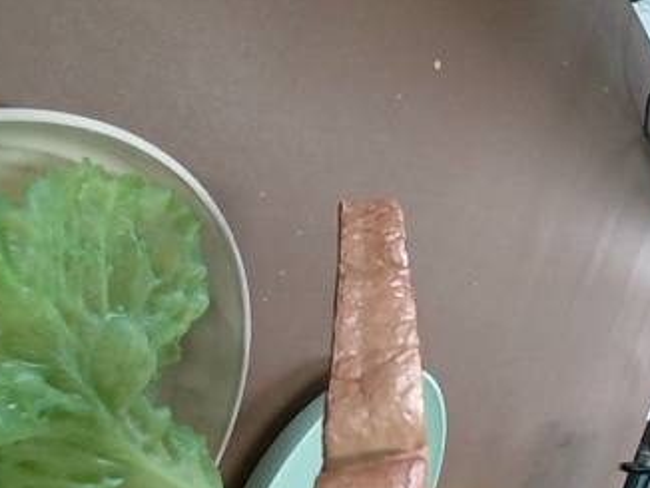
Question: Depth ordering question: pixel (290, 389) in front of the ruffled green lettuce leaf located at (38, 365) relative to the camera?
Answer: no

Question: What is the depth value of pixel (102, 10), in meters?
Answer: Looks like 0.258 meters.

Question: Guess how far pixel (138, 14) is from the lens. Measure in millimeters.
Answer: That's 268 millimeters.

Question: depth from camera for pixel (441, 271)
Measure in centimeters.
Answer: The camera is 49.2 centimeters from pixel (441, 271).

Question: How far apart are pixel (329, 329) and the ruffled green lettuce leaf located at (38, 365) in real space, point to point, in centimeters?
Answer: About 20.3 centimeters.

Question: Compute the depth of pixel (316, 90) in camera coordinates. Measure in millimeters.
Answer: Maybe 347 millimeters.

